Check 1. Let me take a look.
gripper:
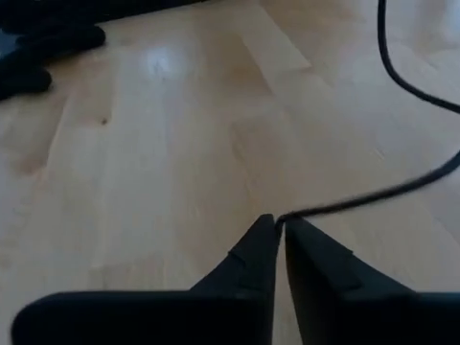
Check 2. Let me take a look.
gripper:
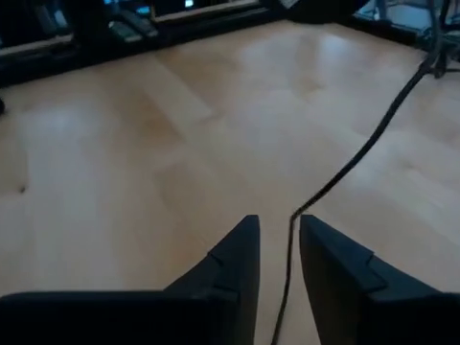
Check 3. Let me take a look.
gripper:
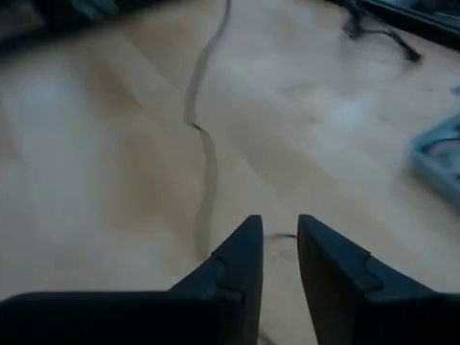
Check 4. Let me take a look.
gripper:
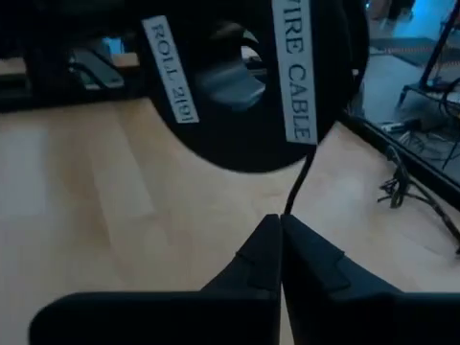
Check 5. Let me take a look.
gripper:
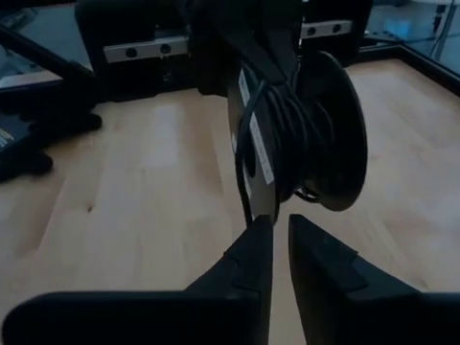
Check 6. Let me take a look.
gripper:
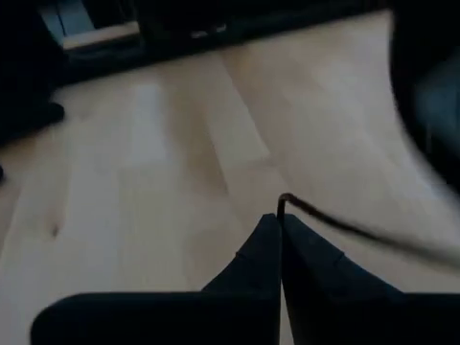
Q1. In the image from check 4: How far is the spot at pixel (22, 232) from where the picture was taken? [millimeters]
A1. Approximately 260 millimetres

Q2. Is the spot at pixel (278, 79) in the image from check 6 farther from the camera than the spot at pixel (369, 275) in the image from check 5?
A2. Yes

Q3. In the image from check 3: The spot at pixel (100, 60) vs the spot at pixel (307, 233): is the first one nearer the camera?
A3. No

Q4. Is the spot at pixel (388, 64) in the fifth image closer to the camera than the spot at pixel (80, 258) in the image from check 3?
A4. No

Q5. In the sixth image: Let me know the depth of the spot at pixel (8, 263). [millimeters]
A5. Approximately 228 millimetres

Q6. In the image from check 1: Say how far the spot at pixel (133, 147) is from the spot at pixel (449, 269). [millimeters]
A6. Approximately 197 millimetres

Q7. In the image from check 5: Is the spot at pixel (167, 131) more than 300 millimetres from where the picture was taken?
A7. Yes

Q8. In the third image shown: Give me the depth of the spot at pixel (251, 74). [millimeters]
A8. Approximately 373 millimetres

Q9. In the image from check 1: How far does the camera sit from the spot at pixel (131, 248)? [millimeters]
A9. Approximately 164 millimetres

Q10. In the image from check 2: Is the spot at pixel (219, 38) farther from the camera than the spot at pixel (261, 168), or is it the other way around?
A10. The spot at pixel (219, 38)

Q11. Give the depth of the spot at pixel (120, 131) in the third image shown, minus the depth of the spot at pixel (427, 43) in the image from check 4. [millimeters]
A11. -3068 millimetres

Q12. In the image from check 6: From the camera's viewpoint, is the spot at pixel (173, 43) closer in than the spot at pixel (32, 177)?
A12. No

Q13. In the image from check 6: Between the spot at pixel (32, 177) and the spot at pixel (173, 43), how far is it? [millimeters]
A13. Approximately 234 millimetres

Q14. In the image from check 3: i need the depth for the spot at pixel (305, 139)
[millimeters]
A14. Approximately 289 millimetres

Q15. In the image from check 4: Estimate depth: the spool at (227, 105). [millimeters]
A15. Approximately 96 millimetres

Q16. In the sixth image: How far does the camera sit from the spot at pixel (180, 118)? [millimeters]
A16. Approximately 320 millimetres

